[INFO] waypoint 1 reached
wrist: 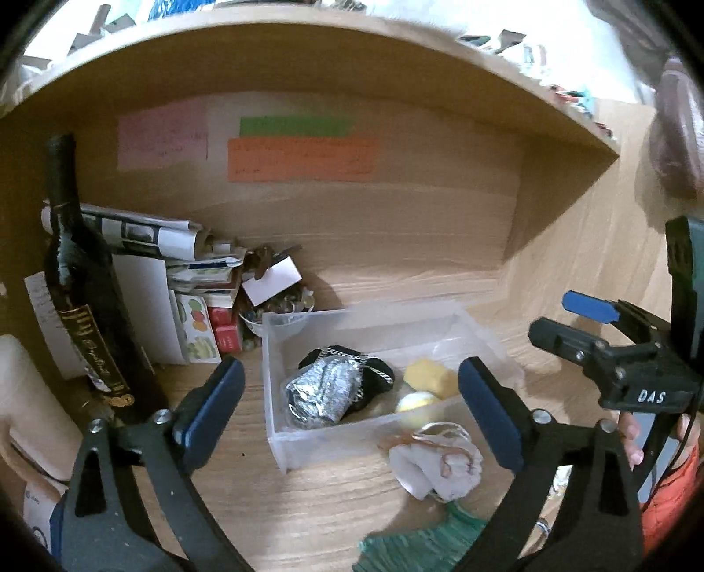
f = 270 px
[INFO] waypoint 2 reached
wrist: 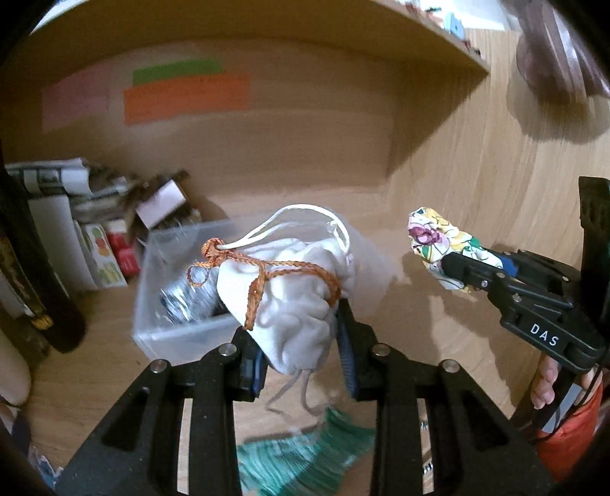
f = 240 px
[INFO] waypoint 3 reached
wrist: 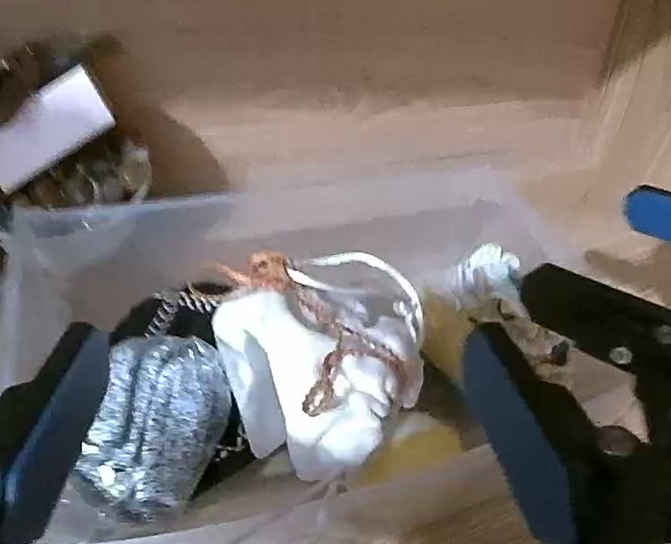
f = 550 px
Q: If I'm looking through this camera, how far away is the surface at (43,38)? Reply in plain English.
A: Measured from the camera, the surface at (43,38) is 26.8cm away.
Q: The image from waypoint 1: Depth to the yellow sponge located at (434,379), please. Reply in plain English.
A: The yellow sponge located at (434,379) lies at roughly 27.9cm from the camera.
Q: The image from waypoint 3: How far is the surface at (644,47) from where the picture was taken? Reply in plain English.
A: Along the camera's viewing axis, the surface at (644,47) is 39.5cm out.
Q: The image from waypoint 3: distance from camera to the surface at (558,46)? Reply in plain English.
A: From the lens, the surface at (558,46) is about 41.7cm away.
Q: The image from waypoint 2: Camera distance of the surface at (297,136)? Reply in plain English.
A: By my estimate, the surface at (297,136) is 38.5cm from the camera.
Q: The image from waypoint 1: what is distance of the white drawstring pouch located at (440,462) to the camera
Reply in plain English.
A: The distance from the camera to the white drawstring pouch located at (440,462) is 16.8cm.
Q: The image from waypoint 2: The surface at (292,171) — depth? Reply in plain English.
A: The surface at (292,171) lies at roughly 41.9cm from the camera.
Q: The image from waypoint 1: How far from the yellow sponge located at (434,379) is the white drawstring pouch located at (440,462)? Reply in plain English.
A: The segment joining the white drawstring pouch located at (440,462) and the yellow sponge located at (434,379) has a length of 11.8cm.
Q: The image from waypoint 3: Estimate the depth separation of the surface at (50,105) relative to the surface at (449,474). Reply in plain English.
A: The distance from the camera to the surface at (50,105) minus the distance to the surface at (449,474) comes out to 6.7cm.
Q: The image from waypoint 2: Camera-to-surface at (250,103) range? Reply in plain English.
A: The estimated depth of the surface at (250,103) from the camera is 32.0cm.
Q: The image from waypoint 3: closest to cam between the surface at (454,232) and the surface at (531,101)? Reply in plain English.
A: Looking at the surface at (454,232) and the surface at (531,101), what sits nearer the lens is the surface at (454,232).
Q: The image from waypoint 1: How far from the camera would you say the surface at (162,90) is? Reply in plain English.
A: By my estimate, the surface at (162,90) is 18.3cm from the camera.
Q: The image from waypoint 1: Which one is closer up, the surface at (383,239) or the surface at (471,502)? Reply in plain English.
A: When the surface at (383,239) and the surface at (471,502) are compared by distance to the camera, the closer is the surface at (471,502).
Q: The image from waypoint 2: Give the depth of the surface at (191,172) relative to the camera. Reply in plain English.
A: By my estimate, the surface at (191,172) is 34.0cm from the camera.
